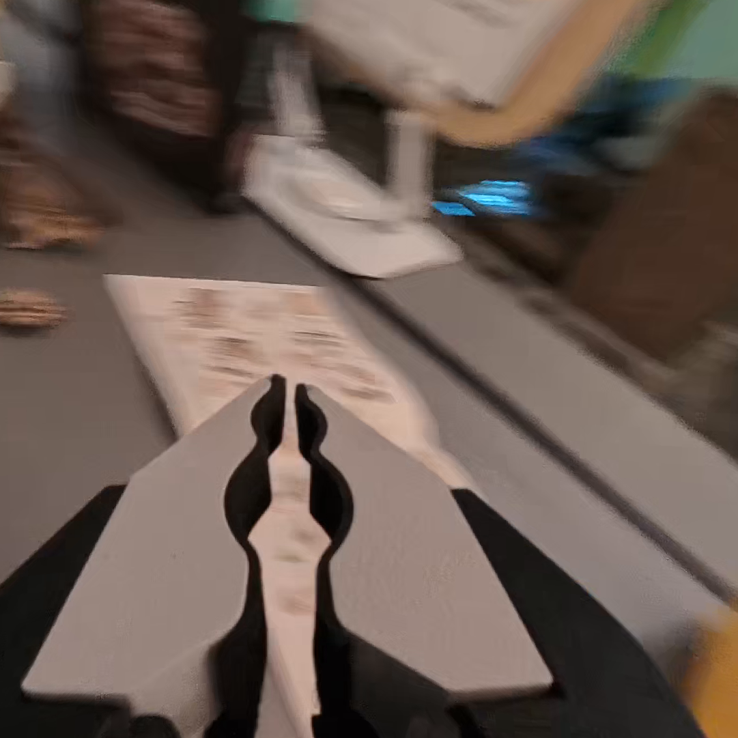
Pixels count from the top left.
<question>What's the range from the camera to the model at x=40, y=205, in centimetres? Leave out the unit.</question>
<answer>29.0</answer>
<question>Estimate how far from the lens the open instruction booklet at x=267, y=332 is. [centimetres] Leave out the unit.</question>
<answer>33.1</answer>
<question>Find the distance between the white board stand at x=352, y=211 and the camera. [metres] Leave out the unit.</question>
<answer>0.522</answer>
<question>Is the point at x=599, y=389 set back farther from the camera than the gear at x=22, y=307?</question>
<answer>yes</answer>
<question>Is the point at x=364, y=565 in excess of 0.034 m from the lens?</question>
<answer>yes</answer>
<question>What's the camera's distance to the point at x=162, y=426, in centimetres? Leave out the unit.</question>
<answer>24.6</answer>
